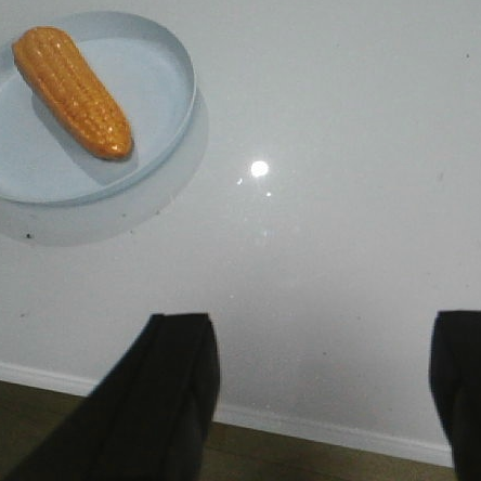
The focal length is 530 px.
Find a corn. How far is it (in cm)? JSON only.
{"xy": [50, 63], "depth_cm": 39.2}
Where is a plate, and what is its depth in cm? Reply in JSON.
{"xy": [24, 158], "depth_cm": 40.1}
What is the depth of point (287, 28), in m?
0.454
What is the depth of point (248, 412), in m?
0.311
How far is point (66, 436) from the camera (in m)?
0.077
